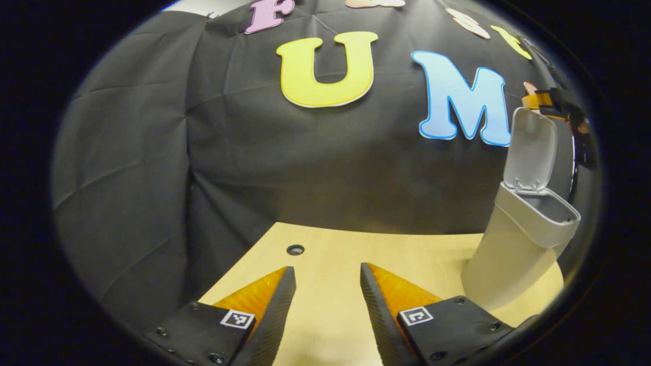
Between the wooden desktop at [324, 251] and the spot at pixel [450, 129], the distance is 58.0 cm.
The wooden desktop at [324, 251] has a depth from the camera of 55.3 cm.
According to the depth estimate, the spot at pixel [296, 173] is 61.5 cm from the camera.
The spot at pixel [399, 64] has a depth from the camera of 41.6 cm.
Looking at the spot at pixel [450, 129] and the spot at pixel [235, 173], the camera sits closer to the spot at pixel [450, 129].
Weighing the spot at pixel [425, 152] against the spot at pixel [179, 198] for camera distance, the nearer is the spot at pixel [425, 152].
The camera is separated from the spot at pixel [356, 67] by 45.2 cm.
